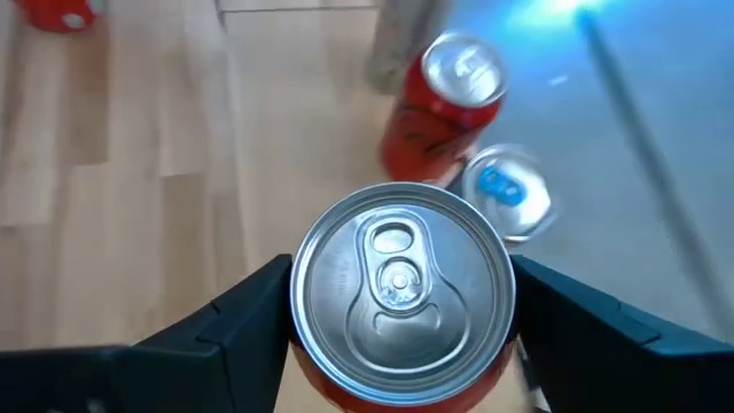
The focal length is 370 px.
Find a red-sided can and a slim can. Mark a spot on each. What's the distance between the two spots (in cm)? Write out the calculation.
Red-sided can: pixel (447, 107), depth ≈ 22.4 cm
Slim can: pixel (404, 277), depth ≈ 9.0 cm
Offset across the image ≈ 8.6 cm
Depth offset = 22.4 − 9.0 = 13.4 cm
Straight-line distance = √(offset across the image² + depth offset²) = √(8.6² + 13.4²) = 15.9 cm
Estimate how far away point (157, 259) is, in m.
0.32
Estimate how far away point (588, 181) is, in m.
0.38
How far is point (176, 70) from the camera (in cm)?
38.2
